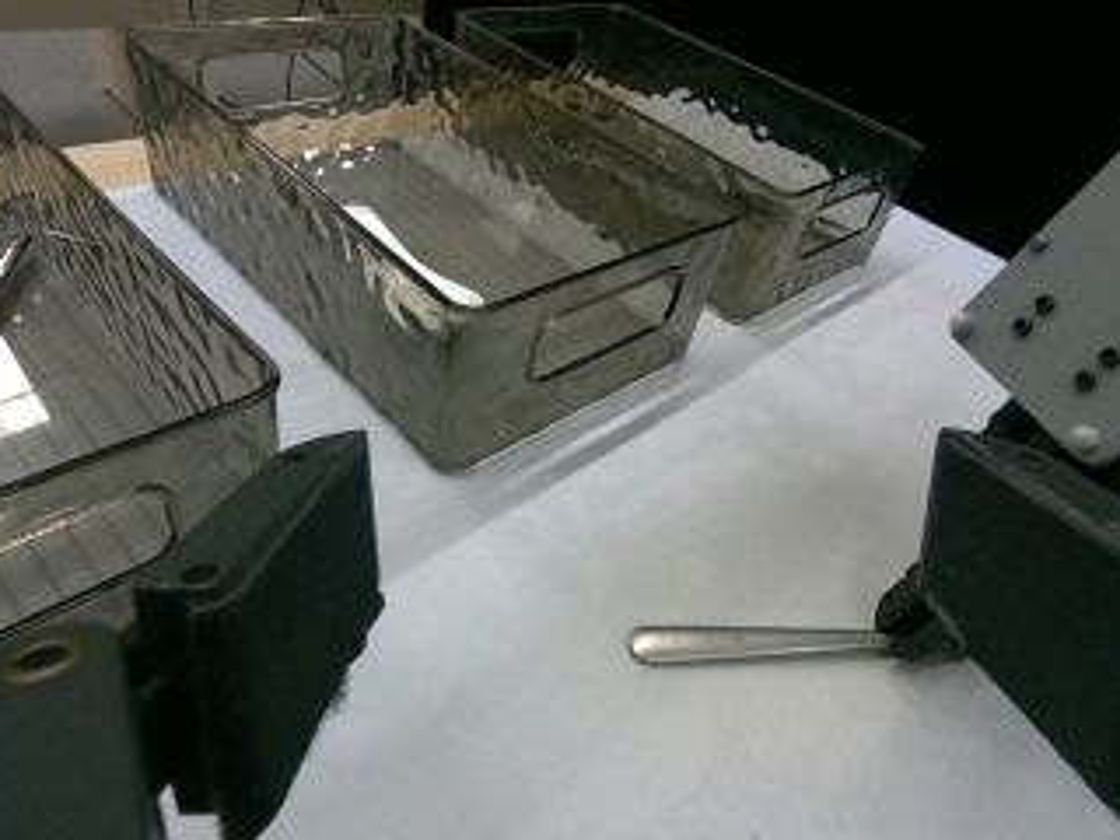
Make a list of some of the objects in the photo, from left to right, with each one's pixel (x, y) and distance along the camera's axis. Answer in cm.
1. gray transparent plastic bin: [484, 267]; 39.4 cm
2. gray transparent plastic bin: [813, 180]; 49.9 cm

